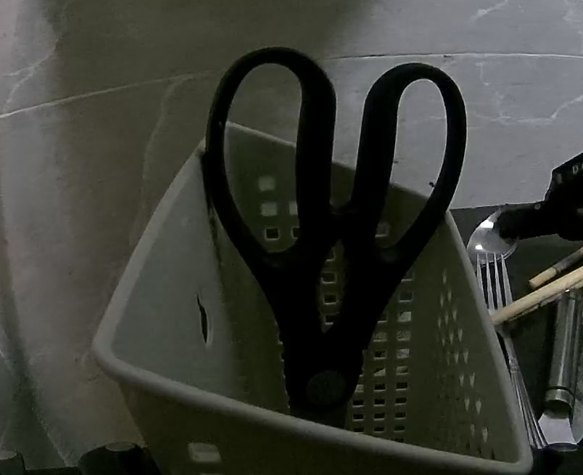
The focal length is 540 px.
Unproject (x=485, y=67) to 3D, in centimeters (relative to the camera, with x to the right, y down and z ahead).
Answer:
(15.2, -14.0, 40.3)

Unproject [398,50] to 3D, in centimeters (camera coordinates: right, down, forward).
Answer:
(7.9, -14.5, 39.6)

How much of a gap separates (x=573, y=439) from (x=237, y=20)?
1.148 ft

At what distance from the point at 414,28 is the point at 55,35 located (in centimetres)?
27.4

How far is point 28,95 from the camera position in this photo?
0.391 metres

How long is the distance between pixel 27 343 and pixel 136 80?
0.984ft

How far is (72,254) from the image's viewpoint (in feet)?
1.532

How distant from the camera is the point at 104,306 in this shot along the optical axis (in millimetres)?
498

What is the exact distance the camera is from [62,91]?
1.290 feet

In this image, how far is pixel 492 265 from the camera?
0.376m

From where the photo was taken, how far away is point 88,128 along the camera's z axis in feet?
1.346

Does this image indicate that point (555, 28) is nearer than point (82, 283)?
Yes

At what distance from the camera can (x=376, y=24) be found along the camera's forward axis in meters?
0.385

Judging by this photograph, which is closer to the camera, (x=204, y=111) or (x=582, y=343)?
(x=582, y=343)

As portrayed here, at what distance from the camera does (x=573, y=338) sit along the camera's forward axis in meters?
0.291

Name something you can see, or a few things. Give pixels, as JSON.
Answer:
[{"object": "scissors", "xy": [337, 229]}]

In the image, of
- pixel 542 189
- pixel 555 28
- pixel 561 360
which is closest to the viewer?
pixel 561 360

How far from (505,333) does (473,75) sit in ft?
0.693
